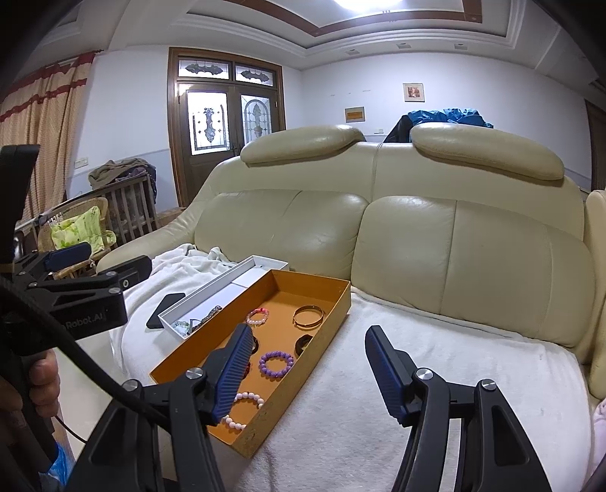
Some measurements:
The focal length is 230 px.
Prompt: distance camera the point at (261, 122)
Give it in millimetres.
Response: 3369 mm

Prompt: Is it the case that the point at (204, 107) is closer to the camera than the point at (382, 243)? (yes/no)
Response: no

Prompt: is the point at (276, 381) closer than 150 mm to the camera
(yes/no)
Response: no

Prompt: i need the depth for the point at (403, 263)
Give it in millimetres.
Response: 492 mm

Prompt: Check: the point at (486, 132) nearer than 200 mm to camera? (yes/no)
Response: no

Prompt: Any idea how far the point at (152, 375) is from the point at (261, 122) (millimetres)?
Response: 4098 mm

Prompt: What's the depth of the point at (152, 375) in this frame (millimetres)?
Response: 286 mm

